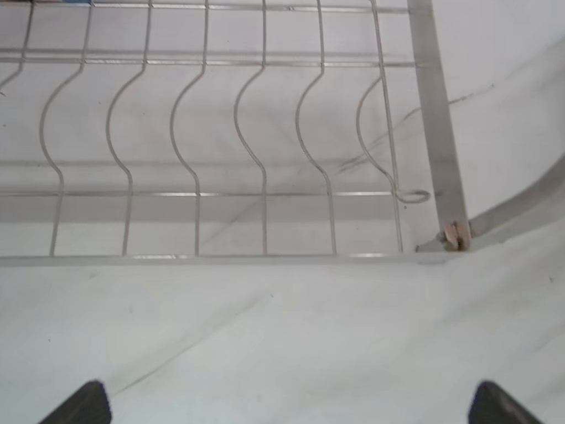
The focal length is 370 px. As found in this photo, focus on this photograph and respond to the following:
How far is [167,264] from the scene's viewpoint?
0.793ft

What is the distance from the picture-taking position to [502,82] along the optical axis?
28.4 cm

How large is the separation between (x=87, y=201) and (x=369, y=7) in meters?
0.247

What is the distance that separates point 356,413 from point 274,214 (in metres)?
0.124

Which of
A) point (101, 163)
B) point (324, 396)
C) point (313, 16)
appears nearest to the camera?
point (324, 396)

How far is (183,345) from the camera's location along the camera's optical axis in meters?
0.232

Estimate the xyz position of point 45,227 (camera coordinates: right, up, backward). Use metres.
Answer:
(-0.153, -0.009, -0.242)

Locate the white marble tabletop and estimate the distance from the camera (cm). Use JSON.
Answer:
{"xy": [287, 324], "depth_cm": 23.7}

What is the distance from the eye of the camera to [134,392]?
226 mm

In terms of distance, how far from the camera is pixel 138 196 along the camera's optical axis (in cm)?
24.7

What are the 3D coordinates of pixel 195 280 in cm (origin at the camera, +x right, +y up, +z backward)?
(-5.6, -4.0, -24.1)

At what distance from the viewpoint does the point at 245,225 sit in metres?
0.248

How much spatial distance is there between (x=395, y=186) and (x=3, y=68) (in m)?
0.284

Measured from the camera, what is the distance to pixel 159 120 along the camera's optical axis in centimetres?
25.3

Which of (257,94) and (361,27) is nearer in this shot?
(257,94)

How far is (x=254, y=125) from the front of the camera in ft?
0.839

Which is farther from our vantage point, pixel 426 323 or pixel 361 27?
pixel 361 27

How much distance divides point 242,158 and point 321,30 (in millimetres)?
110
